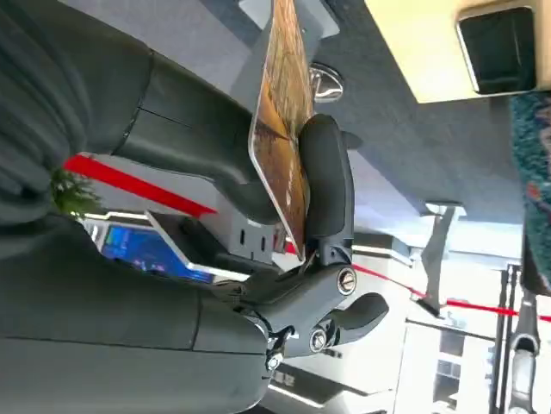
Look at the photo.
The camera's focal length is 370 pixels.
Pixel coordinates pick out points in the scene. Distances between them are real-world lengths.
**need distance the point at column 519, row 90 to the point at column 71, row 192**
Approximately 9.2 feet

**As seen in the photo, which lies farther from the camera: the point at column 362, row 281 or the point at column 519, row 90?**
The point at column 362, row 281

**Now find how far the point at column 76, row 192 is from the point at column 362, row 281.**
Approximately 10.3 feet

**Tell me how far into the scene the point at column 76, row 192 sits, measured from the camera.**
Approximately 8.8 feet

**What distance is the point at column 71, row 192 from the camera at?**
Approximately 8.8 feet

